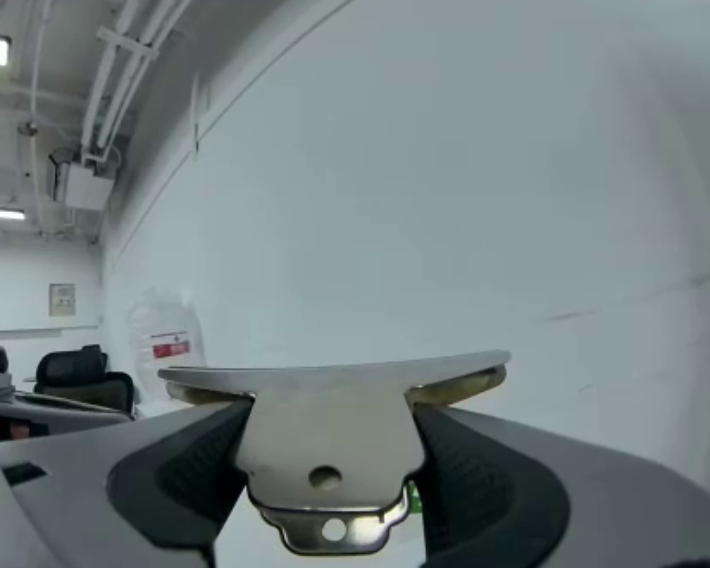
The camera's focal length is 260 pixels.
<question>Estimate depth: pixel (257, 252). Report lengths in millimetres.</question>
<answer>844 mm</answer>
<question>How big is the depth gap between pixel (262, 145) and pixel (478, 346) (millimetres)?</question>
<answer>363 mm</answer>
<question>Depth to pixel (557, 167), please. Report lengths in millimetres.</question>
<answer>398 mm</answer>
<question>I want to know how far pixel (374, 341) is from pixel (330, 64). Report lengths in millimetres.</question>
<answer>852 mm</answer>
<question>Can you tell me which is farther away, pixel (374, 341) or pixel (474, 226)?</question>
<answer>pixel (374, 341)</answer>
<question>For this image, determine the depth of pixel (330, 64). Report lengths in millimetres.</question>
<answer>681 mm</answer>
